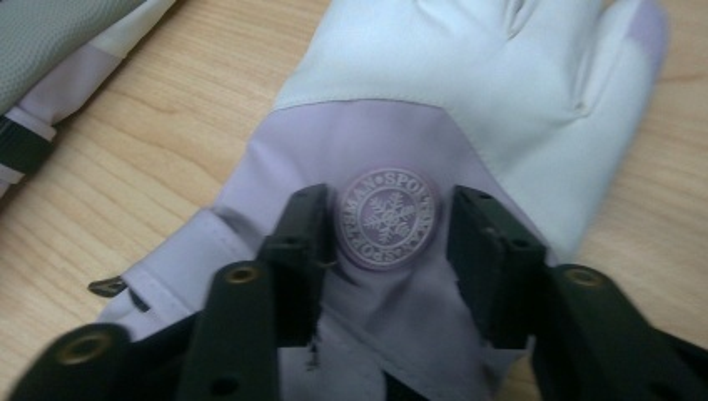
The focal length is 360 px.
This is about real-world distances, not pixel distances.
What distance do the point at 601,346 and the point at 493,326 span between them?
0.02m

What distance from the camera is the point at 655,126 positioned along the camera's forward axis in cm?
13.1

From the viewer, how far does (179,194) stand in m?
0.14

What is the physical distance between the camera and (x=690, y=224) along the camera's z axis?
0.387ft

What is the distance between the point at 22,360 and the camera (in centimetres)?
12.7

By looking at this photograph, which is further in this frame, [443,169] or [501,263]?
[443,169]

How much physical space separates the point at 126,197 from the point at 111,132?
3.3 cm

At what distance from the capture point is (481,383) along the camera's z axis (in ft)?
0.28

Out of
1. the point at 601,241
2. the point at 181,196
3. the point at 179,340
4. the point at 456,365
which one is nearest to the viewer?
the point at 179,340

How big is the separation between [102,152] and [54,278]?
0.05 metres

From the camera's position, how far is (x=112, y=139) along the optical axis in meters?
0.15

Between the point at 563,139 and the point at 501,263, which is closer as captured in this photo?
the point at 501,263

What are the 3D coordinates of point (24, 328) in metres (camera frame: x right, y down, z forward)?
(-0.119, 0.046, 0.130)

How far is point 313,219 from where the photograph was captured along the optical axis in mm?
81

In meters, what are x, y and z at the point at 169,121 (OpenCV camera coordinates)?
(-0.078, -0.033, 0.153)

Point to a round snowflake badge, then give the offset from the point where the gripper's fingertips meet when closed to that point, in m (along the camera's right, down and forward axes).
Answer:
(388,219), offset (0.000, -0.001, -0.017)

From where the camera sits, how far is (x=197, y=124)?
15.1 centimetres

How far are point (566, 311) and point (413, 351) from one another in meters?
0.04
